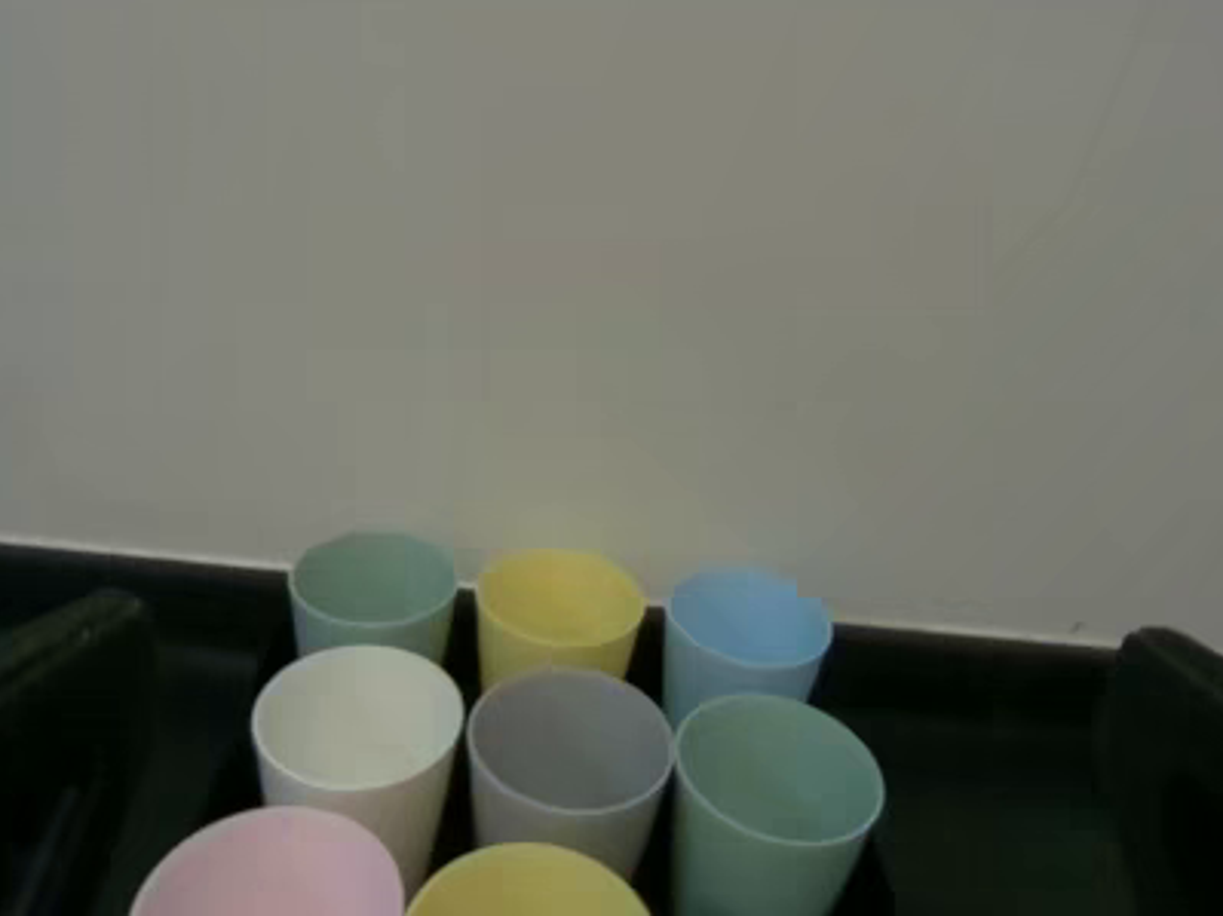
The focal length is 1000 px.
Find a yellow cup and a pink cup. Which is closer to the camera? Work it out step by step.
Yellow cup: pixel (562, 605), depth ≈ 46.6 cm
Pink cup: pixel (283, 859), depth ≈ 31.4 cm
Depths: 31.4 < 46.6
Closer to the camera: pink cup
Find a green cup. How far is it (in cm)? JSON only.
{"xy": [780, 791], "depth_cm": 38.9}
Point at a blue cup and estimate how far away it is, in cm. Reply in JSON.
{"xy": [761, 629], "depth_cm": 46.5}
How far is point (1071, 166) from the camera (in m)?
0.438
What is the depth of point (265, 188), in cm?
44.6
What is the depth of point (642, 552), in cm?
50.0
